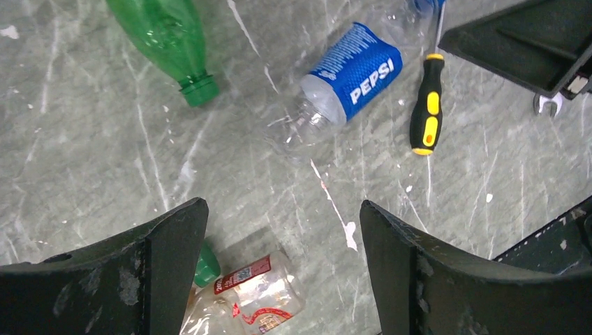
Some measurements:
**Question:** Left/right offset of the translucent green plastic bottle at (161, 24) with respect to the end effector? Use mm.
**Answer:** Around 97 millimetres left.

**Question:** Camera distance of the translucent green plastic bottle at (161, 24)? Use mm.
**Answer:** I'd estimate 226 millimetres.

